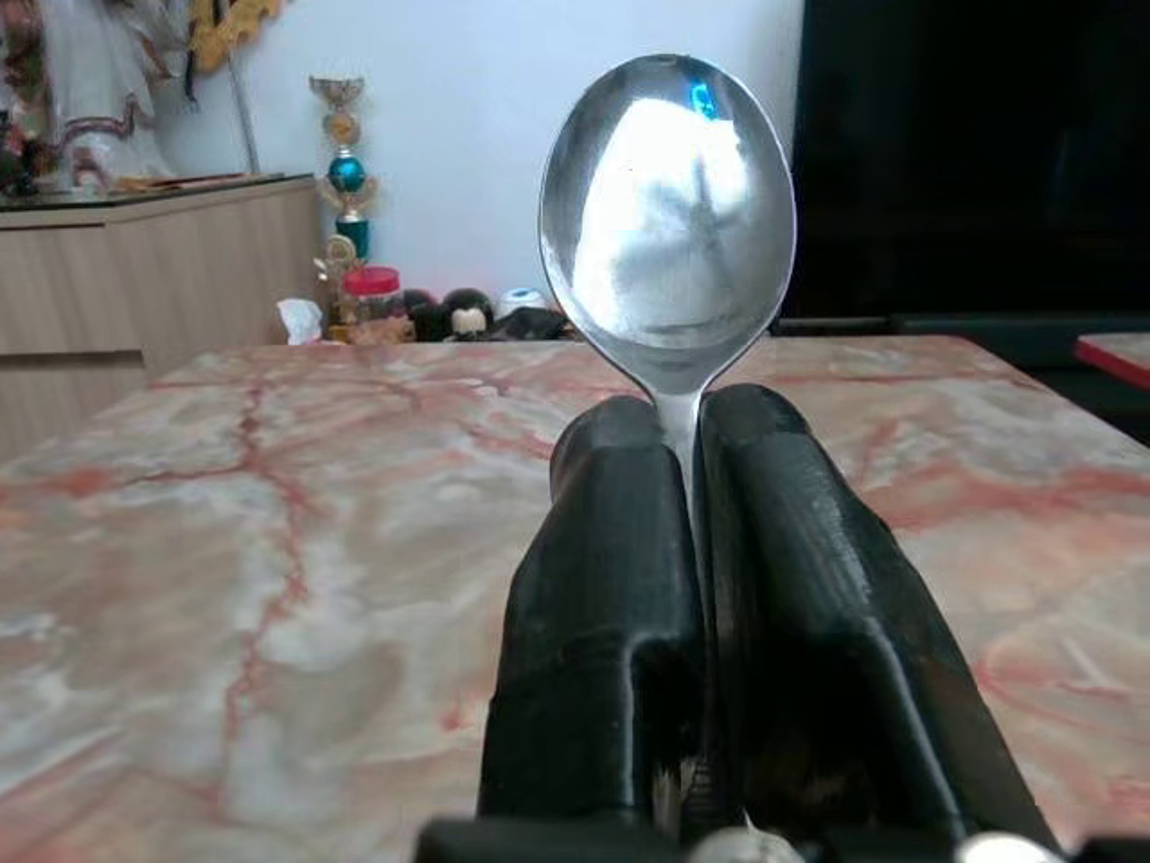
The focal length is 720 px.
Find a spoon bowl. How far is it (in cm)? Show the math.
Pixel: (667, 204)
Edge pixels: (539, 203), (775, 315)
Apparent size = √((775 - 539)² + (315 - 203)²) = 261 px
Real size ≈ 4.1 cm
Distance = focal length × real size / apparent size = 720 × 4.1 / 261 = 11.3 cm
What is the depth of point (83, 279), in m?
0.853
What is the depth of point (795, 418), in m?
0.093
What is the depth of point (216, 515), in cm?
47.9
